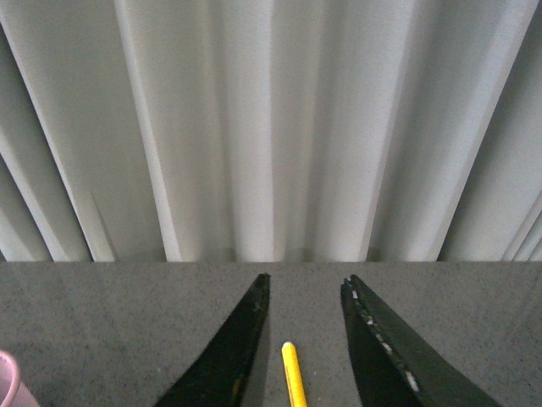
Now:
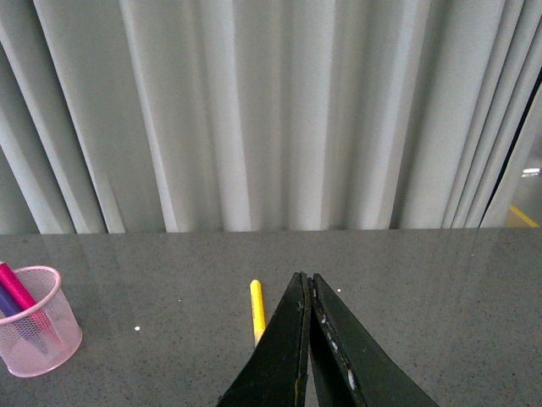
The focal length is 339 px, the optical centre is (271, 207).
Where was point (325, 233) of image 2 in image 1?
[364, 266]
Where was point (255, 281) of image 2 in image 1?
[288, 344]
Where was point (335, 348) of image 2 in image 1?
on the gripper
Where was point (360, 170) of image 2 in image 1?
[411, 190]
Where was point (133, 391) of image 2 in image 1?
out of view
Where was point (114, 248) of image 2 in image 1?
[101, 284]
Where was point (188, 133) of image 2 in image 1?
[198, 140]
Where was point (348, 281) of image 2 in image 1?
hidden
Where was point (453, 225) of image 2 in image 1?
[516, 258]
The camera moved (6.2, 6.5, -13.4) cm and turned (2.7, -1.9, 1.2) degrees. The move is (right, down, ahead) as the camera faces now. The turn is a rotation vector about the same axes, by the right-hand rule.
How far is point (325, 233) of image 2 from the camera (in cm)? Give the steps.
Match in image 1: (364, 266)
Lens distortion: small
Without the rotation = (364, 266) rotated by (-2.7, 1.9, -1.2) degrees = (379, 281)
Shift in x = 379 − 325 = 54 px
Pixels from centre = 379 − 271 = 108 px
Depth = (focal length × move right − pixels from centre × move ahead) / shift = (339 × 6.2 − 108 × (-13.4)) / 54 = (2101.8 − (-1447.2)) / 54 = 3549 / 54 = 65.7 cm
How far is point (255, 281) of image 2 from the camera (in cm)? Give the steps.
Match in image 1: (288, 344)
Lens distortion: small
Without the rotation = (288, 344) rotated by (-2.7, 1.9, -1.2) degrees = (303, 363)
Shift in y = 363 − 281 = 82 px
Pixels from centre = 363 − 207 = 156 px
Depth = (focal length × move down − pixels from centre × move ahead) / shift = (339 × 6.5 − 156 × (-13.4)) / 82 = (2203.5 − (-2090.4)) / 82 = 4293.9 / 82 = 52.4 cm
